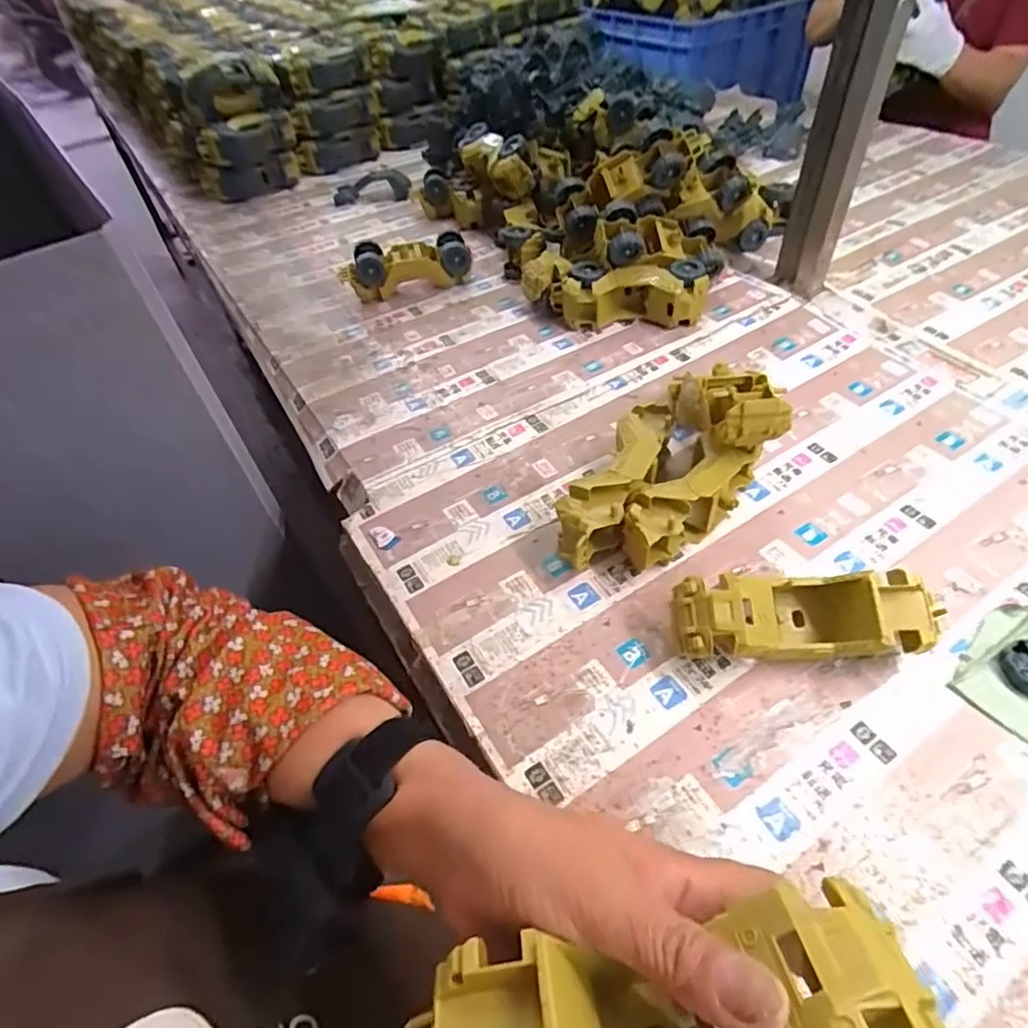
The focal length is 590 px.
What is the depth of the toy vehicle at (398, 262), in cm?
79.2
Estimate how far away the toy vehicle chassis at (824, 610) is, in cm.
39.9
